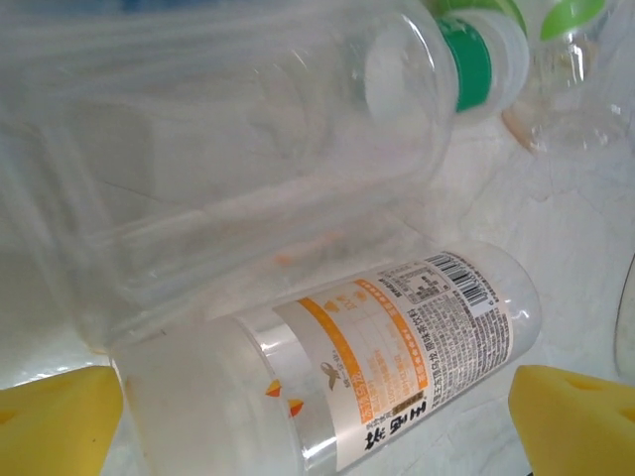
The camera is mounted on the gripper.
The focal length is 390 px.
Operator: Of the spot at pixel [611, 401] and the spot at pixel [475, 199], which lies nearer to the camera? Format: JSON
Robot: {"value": "spot at pixel [611, 401]"}
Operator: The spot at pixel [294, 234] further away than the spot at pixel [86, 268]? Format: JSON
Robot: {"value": true}
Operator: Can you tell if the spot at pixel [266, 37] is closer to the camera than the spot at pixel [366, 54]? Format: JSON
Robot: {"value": true}
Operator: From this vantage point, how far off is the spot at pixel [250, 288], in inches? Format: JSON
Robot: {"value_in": 5.6}
